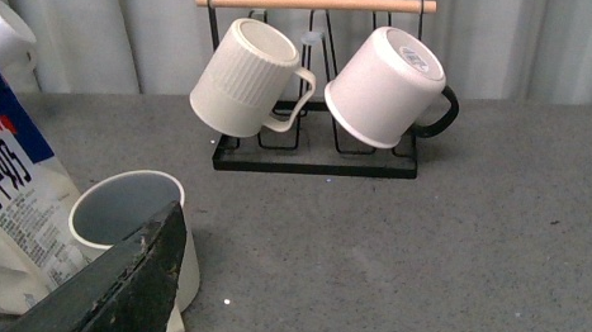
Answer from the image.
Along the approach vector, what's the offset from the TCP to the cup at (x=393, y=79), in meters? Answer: 0.330
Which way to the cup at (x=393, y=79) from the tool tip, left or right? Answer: right
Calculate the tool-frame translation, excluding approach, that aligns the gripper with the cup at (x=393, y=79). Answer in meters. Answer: right: 0.038, down: 0.142
